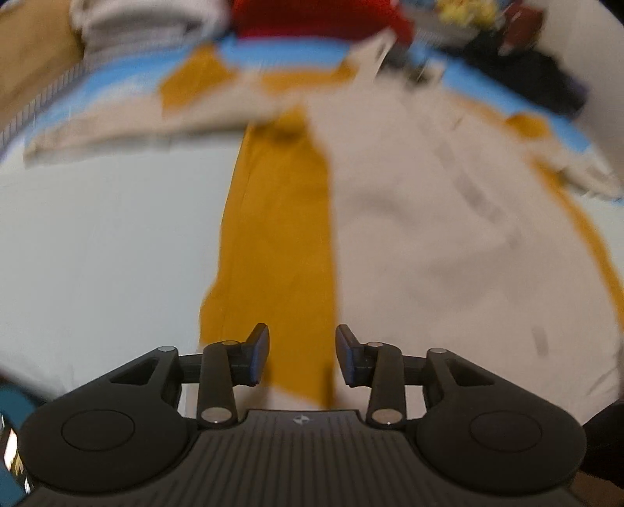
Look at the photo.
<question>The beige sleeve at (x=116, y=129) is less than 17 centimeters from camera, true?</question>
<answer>No.</answer>
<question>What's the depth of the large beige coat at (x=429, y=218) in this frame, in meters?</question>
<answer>About 0.284 meters.</answer>
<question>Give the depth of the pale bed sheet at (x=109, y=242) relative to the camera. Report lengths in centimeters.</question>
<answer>It's about 25.5 centimeters away.</answer>
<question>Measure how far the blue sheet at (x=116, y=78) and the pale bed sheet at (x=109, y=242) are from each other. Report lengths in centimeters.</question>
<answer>My estimate is 63.2 centimeters.</answer>
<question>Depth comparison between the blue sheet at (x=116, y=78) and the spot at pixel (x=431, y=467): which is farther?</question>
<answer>The blue sheet at (x=116, y=78).</answer>
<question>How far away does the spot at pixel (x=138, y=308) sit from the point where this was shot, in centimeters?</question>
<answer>Roughly 21.9 centimeters from the viewpoint.</answer>
